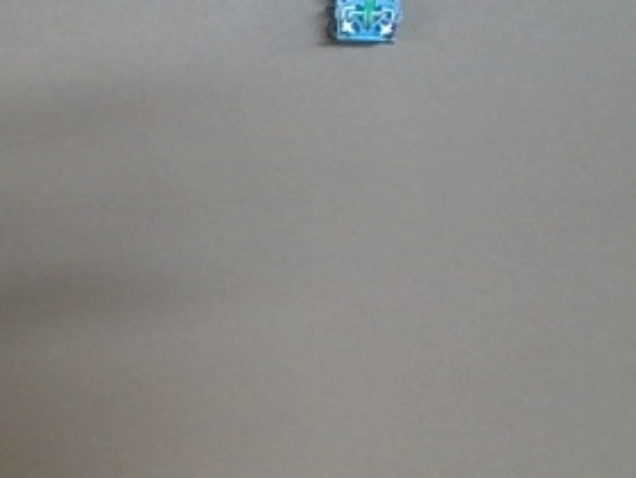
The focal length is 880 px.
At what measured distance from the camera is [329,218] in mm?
543

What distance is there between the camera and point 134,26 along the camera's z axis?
493mm

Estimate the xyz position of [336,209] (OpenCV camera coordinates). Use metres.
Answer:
(0.009, -0.018, 0.542)

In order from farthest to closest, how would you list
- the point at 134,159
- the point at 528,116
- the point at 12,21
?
the point at 528,116, the point at 134,159, the point at 12,21

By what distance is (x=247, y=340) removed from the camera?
554mm

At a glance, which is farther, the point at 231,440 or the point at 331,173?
the point at 231,440

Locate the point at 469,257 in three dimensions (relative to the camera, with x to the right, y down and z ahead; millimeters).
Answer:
(91, 11, 564)

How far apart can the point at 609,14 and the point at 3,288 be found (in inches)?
15.47

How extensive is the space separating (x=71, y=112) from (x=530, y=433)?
36.2 cm

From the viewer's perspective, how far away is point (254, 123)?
1.704 ft

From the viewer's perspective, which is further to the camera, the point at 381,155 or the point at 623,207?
the point at 623,207

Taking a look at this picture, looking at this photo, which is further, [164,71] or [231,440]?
[231,440]

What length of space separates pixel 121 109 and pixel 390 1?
16.2 centimetres

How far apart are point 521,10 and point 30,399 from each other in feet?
1.24

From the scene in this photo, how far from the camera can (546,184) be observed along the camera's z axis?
22.06 inches

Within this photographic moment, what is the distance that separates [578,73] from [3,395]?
0.40m

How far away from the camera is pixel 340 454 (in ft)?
1.92

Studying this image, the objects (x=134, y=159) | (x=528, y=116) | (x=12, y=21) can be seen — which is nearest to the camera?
(x=12, y=21)

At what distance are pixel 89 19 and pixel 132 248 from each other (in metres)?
0.14

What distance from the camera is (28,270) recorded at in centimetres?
51.8

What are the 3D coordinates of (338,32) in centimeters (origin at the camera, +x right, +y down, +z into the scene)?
(1.0, -11.3, 49.3)

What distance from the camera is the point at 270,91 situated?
0.52 meters

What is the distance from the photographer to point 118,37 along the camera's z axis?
49.3cm
